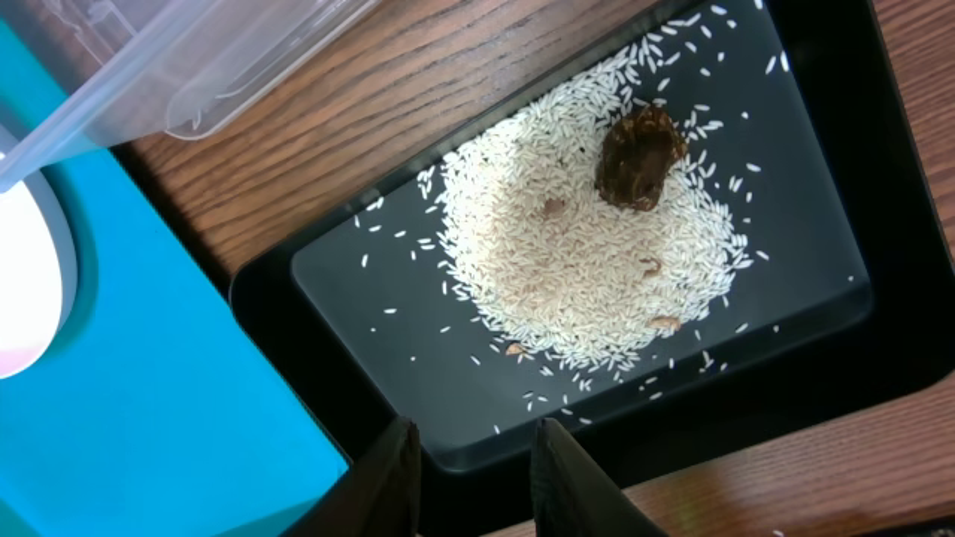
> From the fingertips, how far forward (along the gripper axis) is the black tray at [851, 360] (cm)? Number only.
11.3
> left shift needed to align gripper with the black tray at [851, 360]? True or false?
false
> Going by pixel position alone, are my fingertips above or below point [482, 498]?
above
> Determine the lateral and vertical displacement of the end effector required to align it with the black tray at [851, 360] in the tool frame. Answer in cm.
17.4 right, 6.0 down
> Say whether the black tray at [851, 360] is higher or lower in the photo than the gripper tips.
higher
